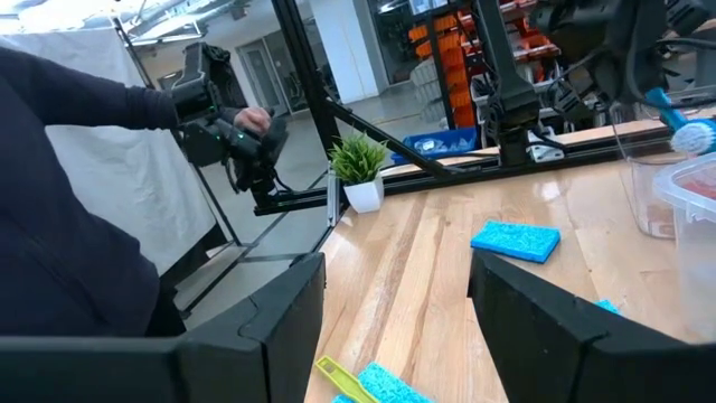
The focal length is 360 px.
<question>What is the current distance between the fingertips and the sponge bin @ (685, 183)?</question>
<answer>It's 307 mm.</answer>
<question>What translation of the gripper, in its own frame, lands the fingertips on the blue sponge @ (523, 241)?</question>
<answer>You'd move 210 mm right, 163 mm down and 344 mm forward.</answer>
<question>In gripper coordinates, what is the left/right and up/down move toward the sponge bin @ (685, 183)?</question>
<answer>In the end effector's frame, pointing the fingers straight at the sponge bin @ (685, 183) calls for a shift of 249 mm right and 29 mm down.</answer>
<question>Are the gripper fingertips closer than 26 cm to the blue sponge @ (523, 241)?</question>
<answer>No</answer>
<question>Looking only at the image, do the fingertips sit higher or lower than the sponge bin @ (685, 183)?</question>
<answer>The fingertips are lower in the image.</answer>
